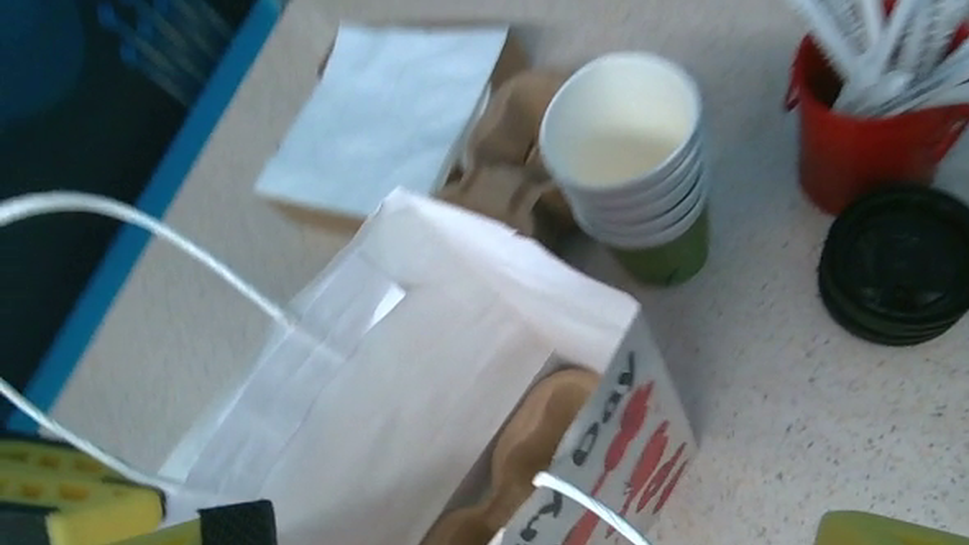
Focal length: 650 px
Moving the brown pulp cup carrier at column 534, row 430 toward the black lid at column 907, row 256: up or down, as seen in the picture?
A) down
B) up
B
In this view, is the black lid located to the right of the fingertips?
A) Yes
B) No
A
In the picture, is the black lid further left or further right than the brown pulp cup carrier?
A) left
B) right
B
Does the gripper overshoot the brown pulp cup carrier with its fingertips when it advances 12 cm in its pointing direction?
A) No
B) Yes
A
